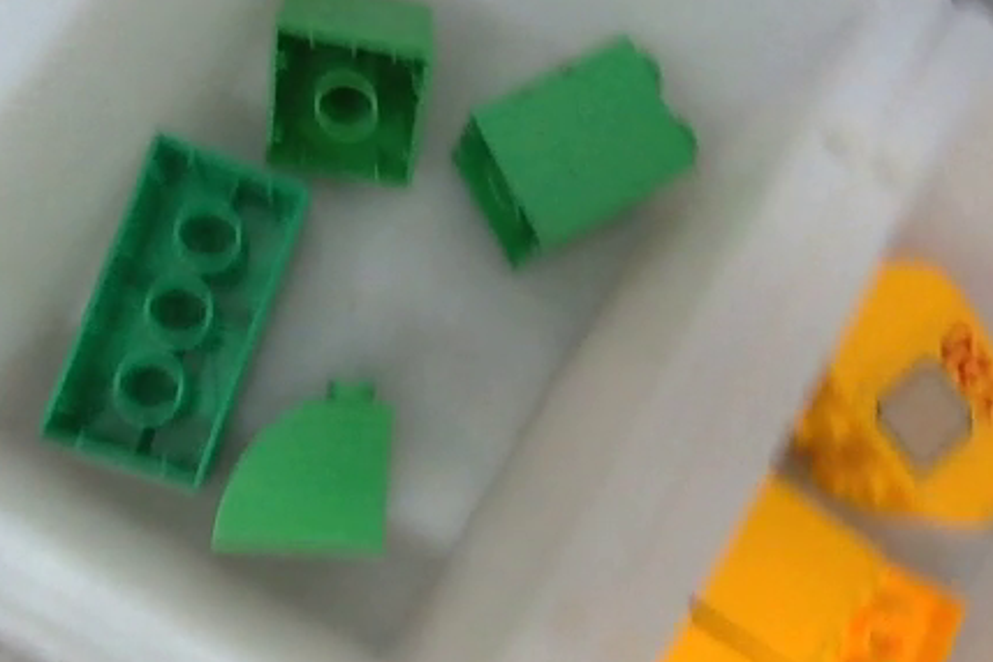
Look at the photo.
Turn the picture a quarter turn clockwise: would the orange lego at (x=920, y=424) be above or below the green lego at (x=207, y=239)?
1) above 2) below
=> 2
From the camera's view, to catch the orange lego at (x=920, y=424) before it topples sideways into the green lego at (x=207, y=239), put the support on its left or right side?
1) left 2) right
=> 1
